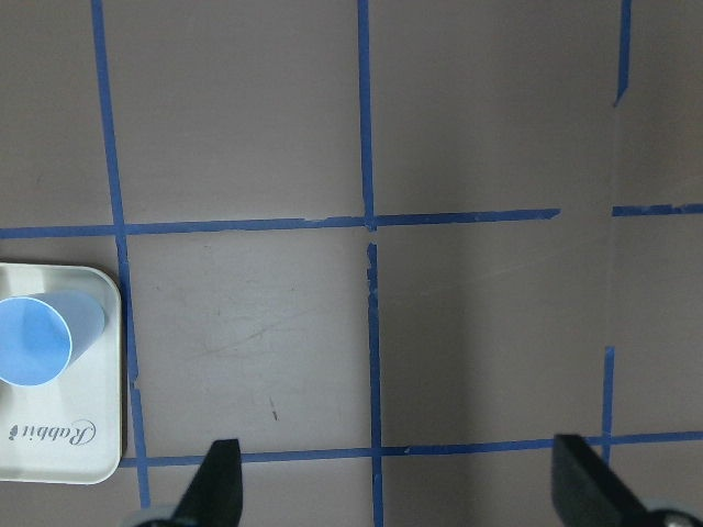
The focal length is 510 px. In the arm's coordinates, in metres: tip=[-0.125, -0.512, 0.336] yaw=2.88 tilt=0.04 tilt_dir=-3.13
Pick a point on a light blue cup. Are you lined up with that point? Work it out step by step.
Light blue cup: pixel (47, 328)
Spot straight below the gripper: (357, 287)
Error right in the picture ≈ -0.298 m
Error up in the picture ≈ -0.030 m
Picture right, in the arm's axes = (cos(yaw), sin(yaw)) = (cos(2.88), sin(2.88)) = (-0.966, 0.259)
Picture up, in the arm's axes = (-sin(yaw), cos(yaw)) = (-0.259, -0.966)
Move = error right × picture right + error up × picture up = -0.298 × (-0.966, 0.259) + (-0.030) × (-0.259, -0.966) = (0.296, -0.048) m
New position = tip + move = (-0.125, -0.512) + (0.296, -0.048) = (0.171, -0.560) m
Distance to move = √(0.296² + (-0.048)²) = 0.300 m
Lined up (within 0.02 m)? 0.300 ≥ 0.02, so no
